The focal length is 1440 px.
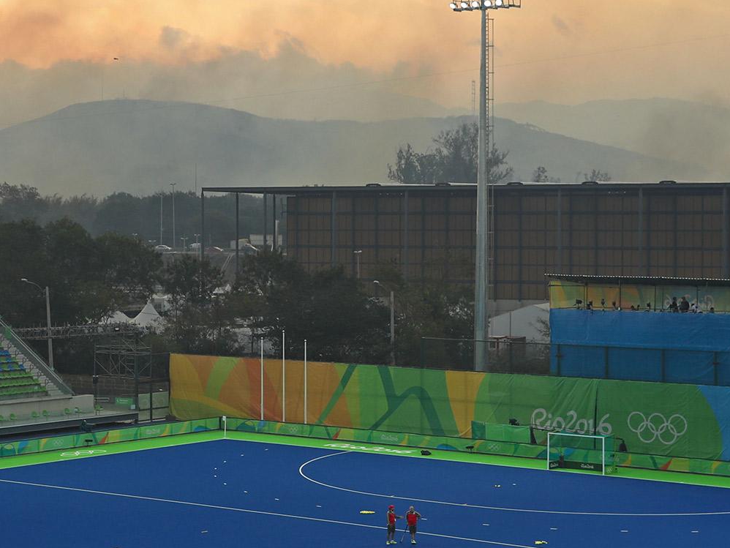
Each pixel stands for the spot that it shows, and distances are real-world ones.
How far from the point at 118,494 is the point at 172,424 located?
53.2 feet

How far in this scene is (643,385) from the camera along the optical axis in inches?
2270

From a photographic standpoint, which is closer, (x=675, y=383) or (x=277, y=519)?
(x=277, y=519)

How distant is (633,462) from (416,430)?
1127cm

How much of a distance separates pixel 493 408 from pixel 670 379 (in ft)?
26.1

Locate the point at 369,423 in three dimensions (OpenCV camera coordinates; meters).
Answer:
(0.20, 6.85, 66.43)

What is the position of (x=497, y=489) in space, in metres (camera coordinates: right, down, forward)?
(4.79, 7.82, 52.37)

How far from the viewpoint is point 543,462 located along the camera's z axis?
5892 centimetres

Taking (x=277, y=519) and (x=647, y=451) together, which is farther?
(x=647, y=451)

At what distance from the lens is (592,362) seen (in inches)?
2421

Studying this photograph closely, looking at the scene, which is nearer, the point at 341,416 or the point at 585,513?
the point at 585,513

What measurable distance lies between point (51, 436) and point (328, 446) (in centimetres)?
1271

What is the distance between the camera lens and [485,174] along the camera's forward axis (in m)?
68.3

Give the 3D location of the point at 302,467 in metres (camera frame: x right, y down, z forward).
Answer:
(-2.49, 7.76, 58.13)

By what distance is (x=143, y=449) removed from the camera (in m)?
64.4

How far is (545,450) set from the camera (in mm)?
59560

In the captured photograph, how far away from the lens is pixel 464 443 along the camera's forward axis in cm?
6244

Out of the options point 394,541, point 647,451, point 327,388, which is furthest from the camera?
point 327,388

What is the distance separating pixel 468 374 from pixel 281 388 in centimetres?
1078

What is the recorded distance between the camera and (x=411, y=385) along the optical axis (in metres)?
65.0

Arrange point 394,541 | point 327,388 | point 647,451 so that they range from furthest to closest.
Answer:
point 327,388 → point 647,451 → point 394,541

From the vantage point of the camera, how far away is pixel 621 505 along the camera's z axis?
161 feet

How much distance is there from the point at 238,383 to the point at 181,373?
3637 millimetres
